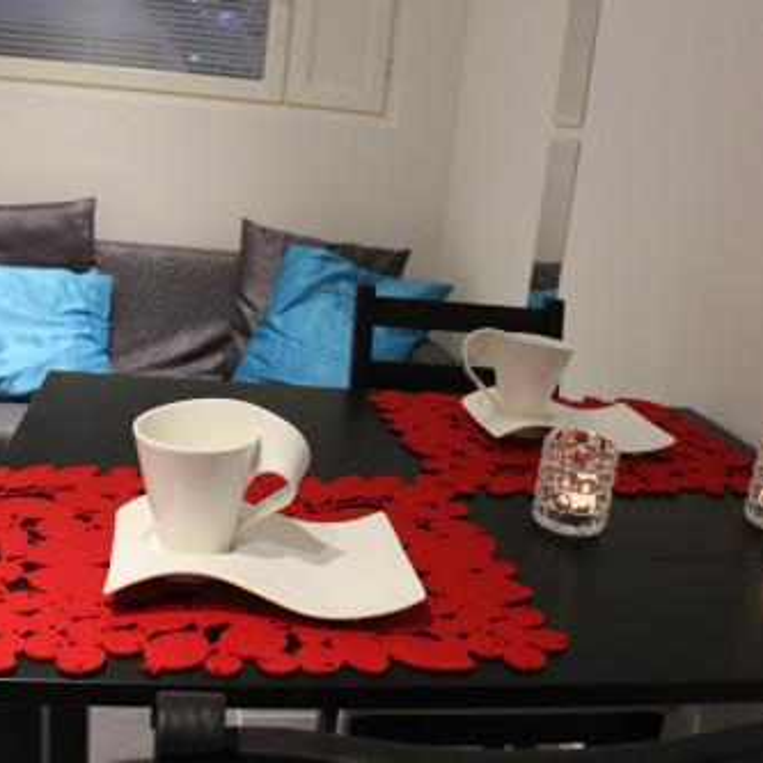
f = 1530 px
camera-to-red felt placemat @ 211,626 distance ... 106.6 cm
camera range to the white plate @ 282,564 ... 111.9 cm
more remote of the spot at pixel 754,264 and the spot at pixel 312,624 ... The spot at pixel 754,264
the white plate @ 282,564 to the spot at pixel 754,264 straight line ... 66.2 cm
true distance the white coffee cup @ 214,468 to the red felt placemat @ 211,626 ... 11.1 cm
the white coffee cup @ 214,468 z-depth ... 108.7 cm
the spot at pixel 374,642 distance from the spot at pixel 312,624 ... 4.6 cm
